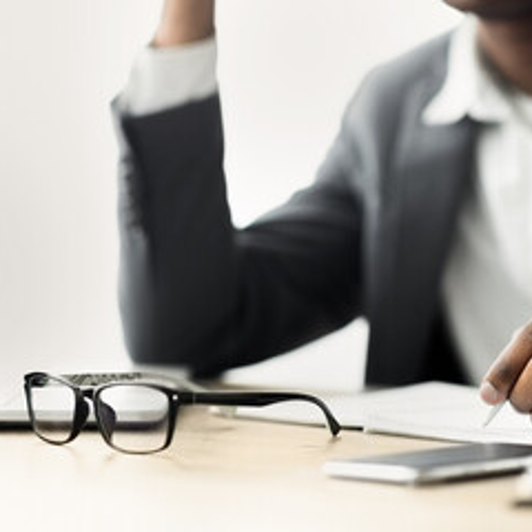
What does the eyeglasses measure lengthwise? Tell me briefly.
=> 167 millimeters.
